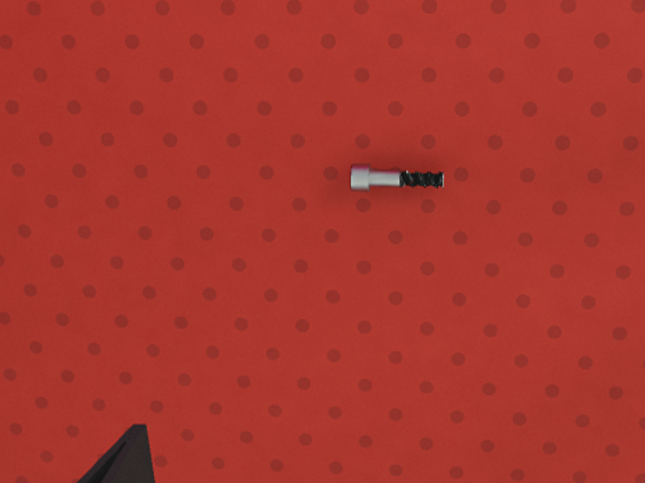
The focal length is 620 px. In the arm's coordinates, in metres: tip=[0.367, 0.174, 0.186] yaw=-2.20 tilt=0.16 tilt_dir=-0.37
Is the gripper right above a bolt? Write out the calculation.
Bolt: at (390, 178)
Spot straight below the gripper: (421, 211)
Gap right in the picture ≈ -0.017 m
Gap up in the picture ≈ 0.021 m
Picture right, in the arm's axes = (cos(yaw), sin(yaw)) = (cos(-2.20), sin(-2.20)) = (-0.589, -0.808)
Picture up, in the arm's axes = (-sin(yaw), cos(yaw)) = (0.808, -0.589)
Move = gap right × picture right + gap up × picture up = -0.017 × (-0.589, -0.808) + 0.021 × (0.808, -0.589) = (0.027, 0.001) m
Goal = tip + move = (0.367, 0.174) + (0.027, 0.001) = (0.394, 0.175) m
Length of the move = √(0.027² + 0.001²) = 0.027 m
Lined up (within 0.02 m)? 0.027 ≥ 0.02, so no
